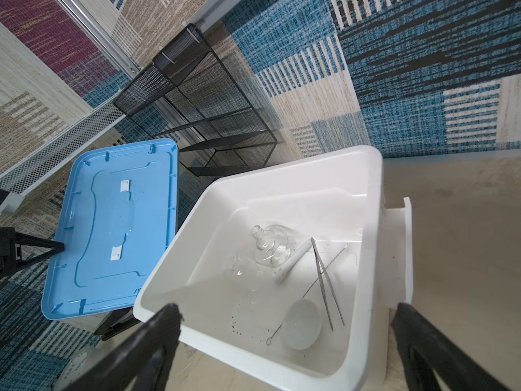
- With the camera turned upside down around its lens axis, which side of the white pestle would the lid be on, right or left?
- right
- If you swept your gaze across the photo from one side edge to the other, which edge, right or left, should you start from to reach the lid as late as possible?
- right
